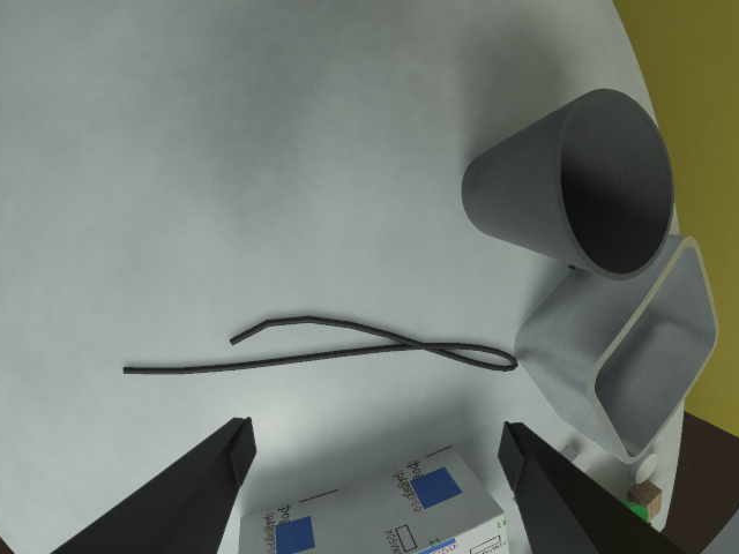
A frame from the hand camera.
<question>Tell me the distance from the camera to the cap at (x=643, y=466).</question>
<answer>About 12.9 in.</answer>
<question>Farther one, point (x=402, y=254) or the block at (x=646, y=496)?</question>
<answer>The block at (x=646, y=496).</answer>
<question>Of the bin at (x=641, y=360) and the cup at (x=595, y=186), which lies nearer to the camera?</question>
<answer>The cup.</answer>
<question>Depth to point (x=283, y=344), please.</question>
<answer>About 9.2 in.</answer>
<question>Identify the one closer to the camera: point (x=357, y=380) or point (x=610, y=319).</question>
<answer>Point (x=610, y=319).</answer>
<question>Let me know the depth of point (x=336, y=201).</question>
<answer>About 9.0 in.</answer>
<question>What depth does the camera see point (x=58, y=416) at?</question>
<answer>About 8.0 in.</answer>
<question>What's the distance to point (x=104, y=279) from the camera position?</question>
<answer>About 7.9 in.</answer>
